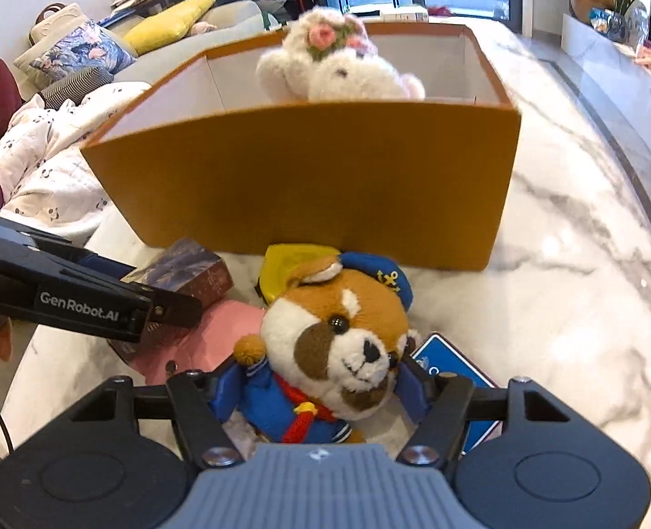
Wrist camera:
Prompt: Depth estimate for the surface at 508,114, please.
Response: 12.5 cm

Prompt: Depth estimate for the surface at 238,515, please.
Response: 4.0 cm

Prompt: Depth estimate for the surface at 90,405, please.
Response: 6.7 cm

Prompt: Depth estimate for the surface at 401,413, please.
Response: 16.4 cm

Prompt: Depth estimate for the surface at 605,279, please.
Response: 18.6 cm

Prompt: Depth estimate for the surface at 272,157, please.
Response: 17.8 cm

